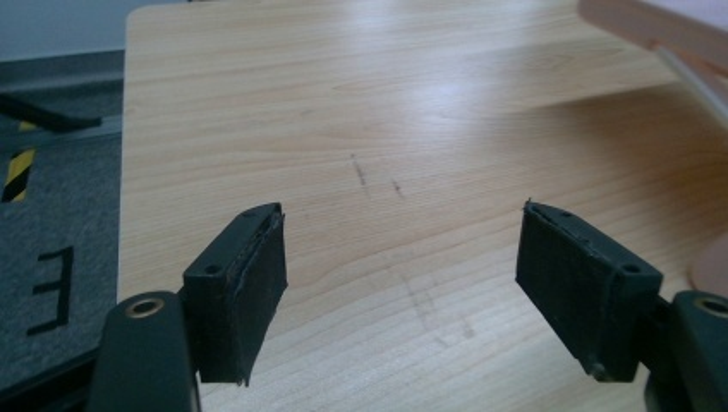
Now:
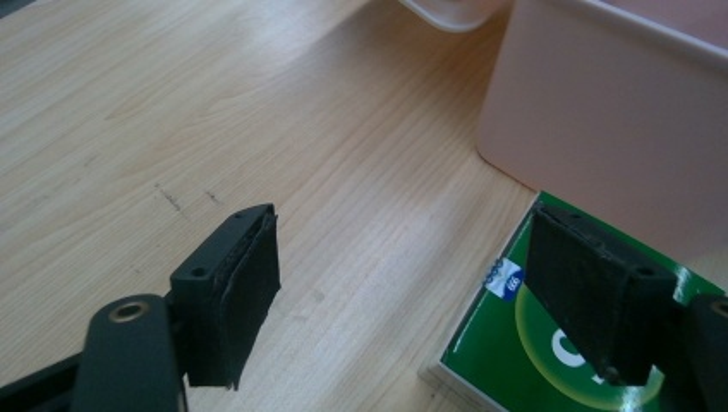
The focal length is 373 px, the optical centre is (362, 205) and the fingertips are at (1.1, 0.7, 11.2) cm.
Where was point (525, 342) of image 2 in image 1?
out of view
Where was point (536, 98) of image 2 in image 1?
out of view
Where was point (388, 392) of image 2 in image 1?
out of view
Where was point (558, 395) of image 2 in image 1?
out of view
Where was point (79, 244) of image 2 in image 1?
[269, 170]
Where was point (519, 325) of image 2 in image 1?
out of view
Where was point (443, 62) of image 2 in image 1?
[670, 176]
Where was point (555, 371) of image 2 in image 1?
out of view
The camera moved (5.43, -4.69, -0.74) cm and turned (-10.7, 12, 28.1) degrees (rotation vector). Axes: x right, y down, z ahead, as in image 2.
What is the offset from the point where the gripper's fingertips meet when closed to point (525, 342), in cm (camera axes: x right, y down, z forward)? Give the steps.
Same point in image 1: out of view, so can't triangulate
Depth by eye ≈ 12.9 cm
Right of the camera = (x - centre x) × depth / focal length = (525 - 362) × 12.9 / 373 = 5.6 cm
Down from the camera = (y - centre y) × depth / focal length = (342 - 205) × 12.9 / 373 = 4.7 cm
From the fingertips = (right, down, depth) - fingertips = (5.6, 4.7, 12.9) - (1.1, 0.7, 11.2) = (4.5, 4.0, 1.7) cm
If I closed now, would that point be between the fingertips? no
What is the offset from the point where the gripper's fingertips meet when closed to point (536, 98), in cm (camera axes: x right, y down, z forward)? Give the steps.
Same point in image 1: out of view, so can't triangulate
Depth by eye ≈ 18.9 cm
Right of the camera = (x - centre x) × depth / focal length = (536 - 362) × 18.9 / 373 = 8.8 cm
Down from the camera = (y - centre y) × depth / focal length = (98 - 205) × 18.9 / 373 = -5.4 cm
From the fingertips = (right, down, depth) - fingertips = (8.8, -5.4, 18.9) - (1.1, 0.7, 11.2) = (7.7, -6.1, 7.7) cm
If I closed now, would that point be between the fingertips? no
